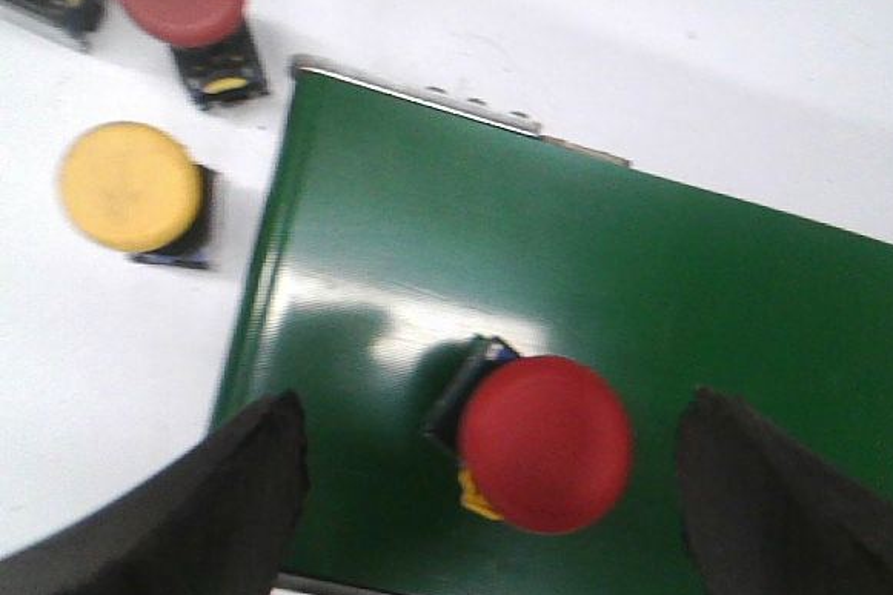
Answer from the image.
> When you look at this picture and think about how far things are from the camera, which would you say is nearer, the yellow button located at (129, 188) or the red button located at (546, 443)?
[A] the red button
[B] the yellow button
A
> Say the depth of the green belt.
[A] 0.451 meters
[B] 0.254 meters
B
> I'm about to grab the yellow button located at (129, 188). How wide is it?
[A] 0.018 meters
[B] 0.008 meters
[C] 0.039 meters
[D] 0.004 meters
C
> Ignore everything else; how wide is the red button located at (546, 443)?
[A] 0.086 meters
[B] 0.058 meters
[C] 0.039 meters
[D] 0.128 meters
C
